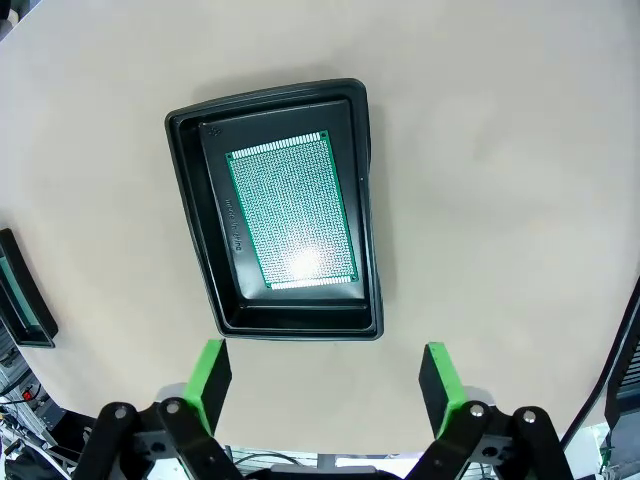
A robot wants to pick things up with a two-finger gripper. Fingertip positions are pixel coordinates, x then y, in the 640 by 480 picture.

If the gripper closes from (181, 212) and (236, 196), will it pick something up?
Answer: Yes

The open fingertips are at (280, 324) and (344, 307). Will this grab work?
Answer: No

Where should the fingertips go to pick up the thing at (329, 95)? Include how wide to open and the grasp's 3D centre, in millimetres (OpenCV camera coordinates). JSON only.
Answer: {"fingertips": [[187, 239], [246, 228]], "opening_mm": 58, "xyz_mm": [-86, -13, 286]}

